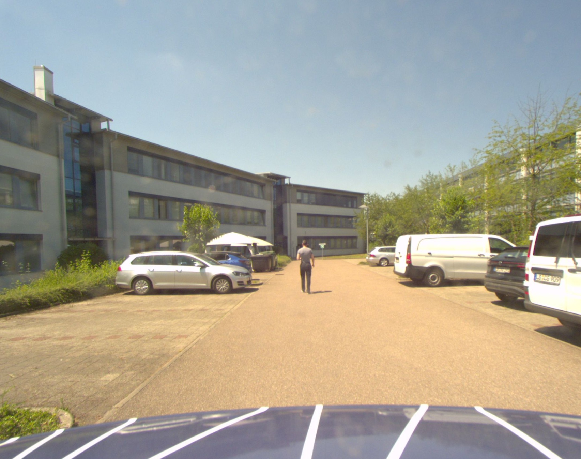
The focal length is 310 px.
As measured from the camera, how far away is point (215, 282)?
35.1 ft

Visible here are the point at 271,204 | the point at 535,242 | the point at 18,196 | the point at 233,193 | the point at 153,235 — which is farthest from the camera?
the point at 271,204

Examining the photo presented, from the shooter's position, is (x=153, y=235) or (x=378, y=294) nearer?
(x=378, y=294)

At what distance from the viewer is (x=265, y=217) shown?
38.5m

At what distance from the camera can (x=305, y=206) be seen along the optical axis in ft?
143

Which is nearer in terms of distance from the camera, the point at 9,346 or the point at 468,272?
the point at 9,346

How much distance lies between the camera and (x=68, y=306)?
953 centimetres

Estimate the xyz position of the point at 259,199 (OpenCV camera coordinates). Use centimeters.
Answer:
(-344, -342, 3721)

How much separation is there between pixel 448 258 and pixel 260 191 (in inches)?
1162

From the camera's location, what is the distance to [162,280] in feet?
35.0

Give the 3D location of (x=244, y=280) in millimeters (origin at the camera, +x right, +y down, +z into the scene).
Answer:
(-1530, 1799, 10954)

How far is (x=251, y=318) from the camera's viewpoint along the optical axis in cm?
745

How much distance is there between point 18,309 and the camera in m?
8.12

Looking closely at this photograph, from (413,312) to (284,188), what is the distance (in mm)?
36309

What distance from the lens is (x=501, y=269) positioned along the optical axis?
6.55 m

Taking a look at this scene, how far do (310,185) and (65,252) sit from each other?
30701 mm

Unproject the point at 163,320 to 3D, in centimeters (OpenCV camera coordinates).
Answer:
(-297, 219, 760)

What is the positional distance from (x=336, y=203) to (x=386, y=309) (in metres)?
40.3

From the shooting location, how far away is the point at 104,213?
73.1 ft

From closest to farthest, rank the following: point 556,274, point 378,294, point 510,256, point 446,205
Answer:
point 556,274 → point 510,256 → point 378,294 → point 446,205

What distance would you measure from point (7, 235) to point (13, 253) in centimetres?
109

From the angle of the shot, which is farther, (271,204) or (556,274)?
(271,204)

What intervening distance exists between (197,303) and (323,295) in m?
4.04
